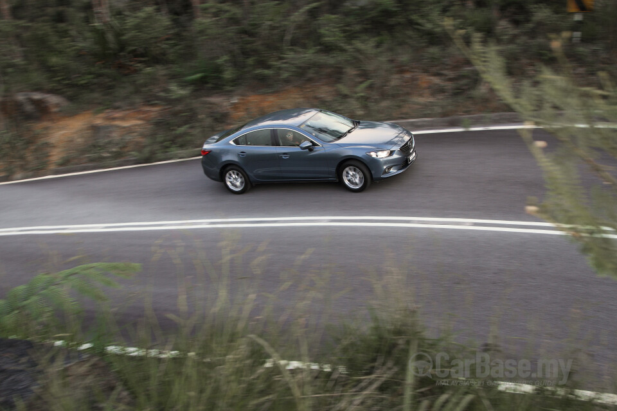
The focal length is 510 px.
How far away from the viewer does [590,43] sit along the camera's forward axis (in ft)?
47.7

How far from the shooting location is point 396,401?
4.00 metres

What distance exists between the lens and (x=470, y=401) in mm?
3891

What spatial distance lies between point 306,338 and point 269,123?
21.1 feet

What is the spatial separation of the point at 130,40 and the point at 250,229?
475 inches

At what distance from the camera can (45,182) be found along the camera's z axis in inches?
609

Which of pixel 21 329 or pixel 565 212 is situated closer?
pixel 565 212

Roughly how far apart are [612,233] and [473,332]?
2342mm

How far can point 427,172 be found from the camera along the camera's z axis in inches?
424

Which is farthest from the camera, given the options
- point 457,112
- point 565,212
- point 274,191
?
point 457,112

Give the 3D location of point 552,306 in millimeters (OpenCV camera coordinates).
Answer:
(2875, 1193, 6012)

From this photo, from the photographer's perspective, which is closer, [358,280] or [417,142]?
[358,280]

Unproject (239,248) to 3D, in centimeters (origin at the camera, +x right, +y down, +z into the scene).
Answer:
(-120, 74, 887)

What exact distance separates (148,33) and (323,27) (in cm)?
638

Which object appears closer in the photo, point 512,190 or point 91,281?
point 91,281

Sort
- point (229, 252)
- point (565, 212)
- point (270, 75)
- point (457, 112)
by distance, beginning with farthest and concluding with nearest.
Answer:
point (270, 75)
point (457, 112)
point (229, 252)
point (565, 212)

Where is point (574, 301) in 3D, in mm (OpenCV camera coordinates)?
(3171, 1144, 6070)

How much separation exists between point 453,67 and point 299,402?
1350cm

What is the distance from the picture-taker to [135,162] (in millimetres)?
15430

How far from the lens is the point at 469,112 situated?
13.7 meters

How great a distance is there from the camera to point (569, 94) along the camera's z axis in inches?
147

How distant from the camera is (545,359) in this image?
4.77m

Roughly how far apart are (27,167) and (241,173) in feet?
30.6
